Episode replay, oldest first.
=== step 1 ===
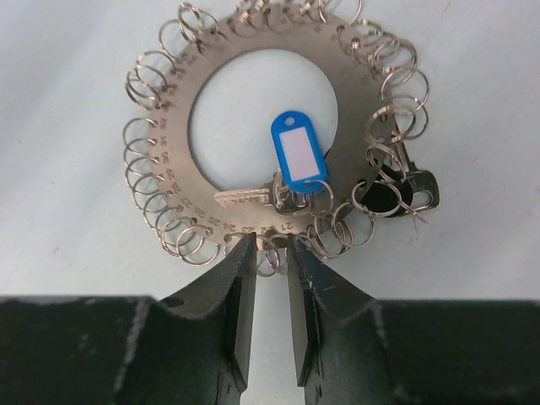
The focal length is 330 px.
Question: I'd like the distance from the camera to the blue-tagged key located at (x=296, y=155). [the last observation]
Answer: approx. 17.4 cm

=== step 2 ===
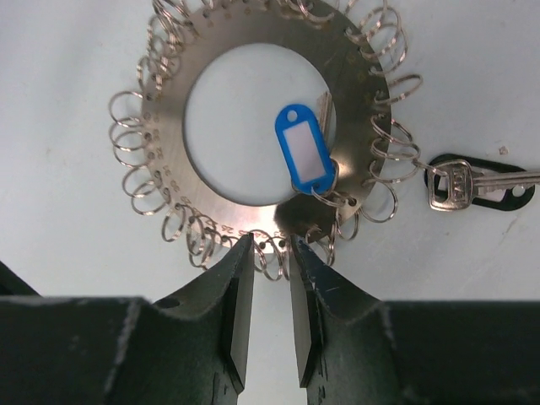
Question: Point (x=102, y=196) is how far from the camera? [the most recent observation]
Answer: approx. 20.7 cm

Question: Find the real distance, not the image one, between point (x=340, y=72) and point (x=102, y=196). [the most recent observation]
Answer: approx. 16.0 cm

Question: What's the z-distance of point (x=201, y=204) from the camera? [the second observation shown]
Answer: approx. 19.2 cm

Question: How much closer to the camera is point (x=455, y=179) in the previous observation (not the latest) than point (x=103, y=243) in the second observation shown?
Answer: 5.5 cm

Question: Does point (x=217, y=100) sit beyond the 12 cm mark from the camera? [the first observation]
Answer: yes

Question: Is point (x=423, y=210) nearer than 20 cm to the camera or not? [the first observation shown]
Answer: yes

